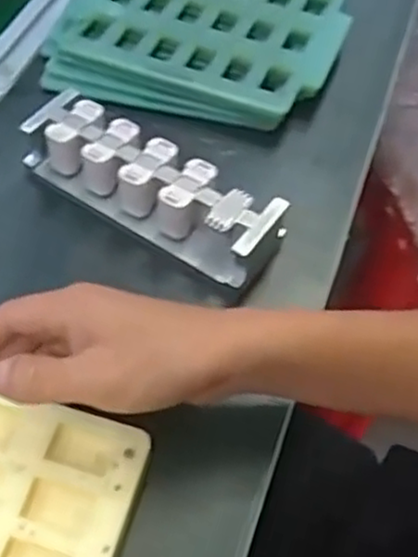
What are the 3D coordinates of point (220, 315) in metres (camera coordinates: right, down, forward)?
(0.005, 0.019, 0.369)

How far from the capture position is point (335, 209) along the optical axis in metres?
0.530

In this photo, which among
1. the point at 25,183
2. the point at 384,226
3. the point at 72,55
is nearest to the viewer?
the point at 25,183

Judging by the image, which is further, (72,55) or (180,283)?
(72,55)

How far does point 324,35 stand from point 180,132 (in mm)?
156

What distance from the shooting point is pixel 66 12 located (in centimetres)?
62.0

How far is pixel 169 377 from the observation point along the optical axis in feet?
1.153

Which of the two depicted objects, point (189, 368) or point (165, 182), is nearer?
point (189, 368)

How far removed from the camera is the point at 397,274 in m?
0.831

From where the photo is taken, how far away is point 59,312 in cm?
36.6

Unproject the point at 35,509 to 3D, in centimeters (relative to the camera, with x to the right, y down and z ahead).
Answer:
(-8.9, 11.8, 36.4)

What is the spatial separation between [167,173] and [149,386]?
174mm

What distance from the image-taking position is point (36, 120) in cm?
49.4

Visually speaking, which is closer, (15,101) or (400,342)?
(400,342)

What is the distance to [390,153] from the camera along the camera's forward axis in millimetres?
834

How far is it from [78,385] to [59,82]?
321 millimetres

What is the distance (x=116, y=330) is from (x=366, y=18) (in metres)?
0.643

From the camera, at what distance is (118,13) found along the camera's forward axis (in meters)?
0.601

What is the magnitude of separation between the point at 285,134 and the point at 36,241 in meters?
0.213

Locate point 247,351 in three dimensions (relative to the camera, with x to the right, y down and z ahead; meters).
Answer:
(0.018, 0.036, 0.355)

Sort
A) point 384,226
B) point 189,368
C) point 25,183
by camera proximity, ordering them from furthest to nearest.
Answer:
point 384,226
point 25,183
point 189,368

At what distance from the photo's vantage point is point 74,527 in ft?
1.180

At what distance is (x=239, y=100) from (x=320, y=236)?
0.417 feet
